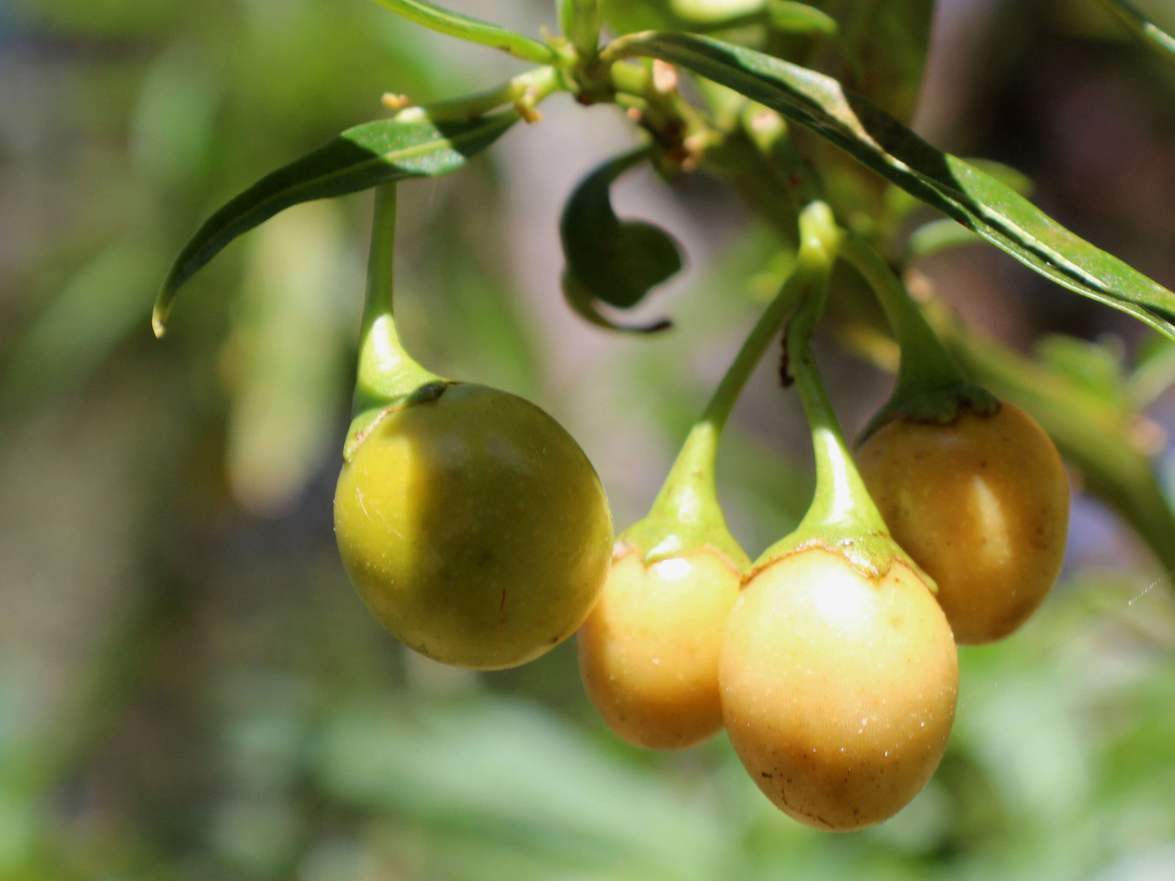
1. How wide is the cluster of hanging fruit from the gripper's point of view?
Approx. 4.7 cm.
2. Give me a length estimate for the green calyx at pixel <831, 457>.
Approx. 2.5 cm.
